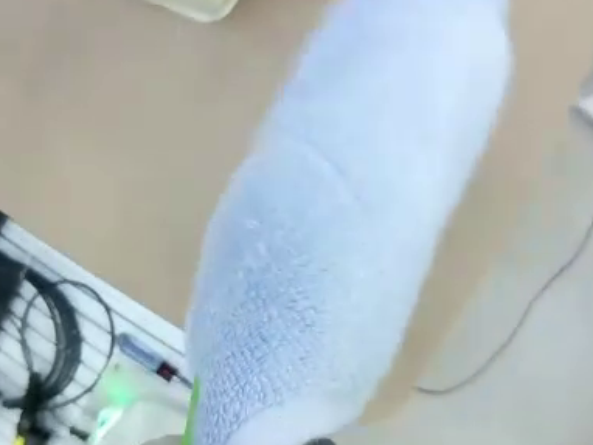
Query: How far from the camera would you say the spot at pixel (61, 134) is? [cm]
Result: about 57.3 centimetres
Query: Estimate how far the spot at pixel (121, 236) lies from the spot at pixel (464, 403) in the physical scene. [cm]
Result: about 121.0 centimetres
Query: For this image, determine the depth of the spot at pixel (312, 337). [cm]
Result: about 10.4 centimetres
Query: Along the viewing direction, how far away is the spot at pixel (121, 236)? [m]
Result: about 0.571 metres
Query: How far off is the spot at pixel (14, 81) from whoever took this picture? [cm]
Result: about 57.5 centimetres
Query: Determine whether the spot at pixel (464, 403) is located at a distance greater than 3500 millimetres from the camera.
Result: nope
